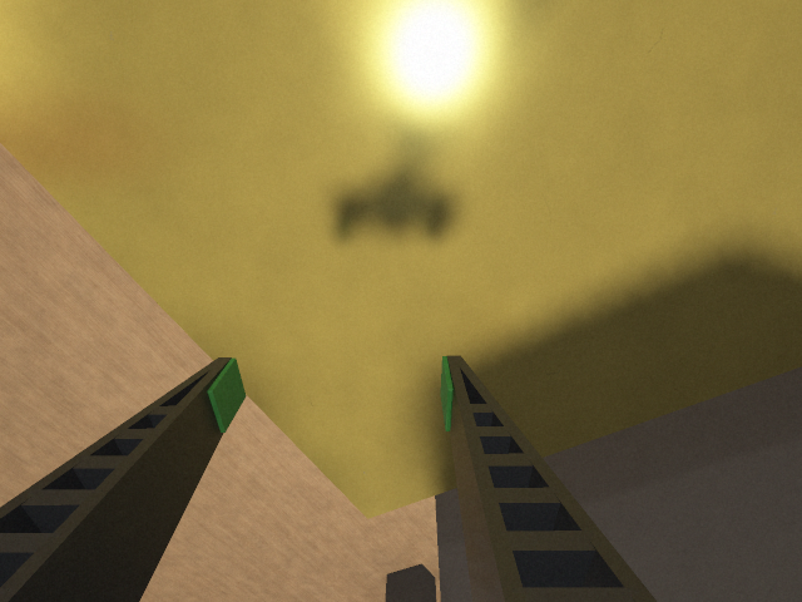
Quick check: fingertips to pixel column 397, row 271, along the approach axis, how far? In millimetres, please. -> 88
Pixel column 434, row 26 is how far from the camera? In millimetres, please. -> 146
How far is pixel column 650, row 68 from the end effector fingertips? In millimetres, please. -> 180
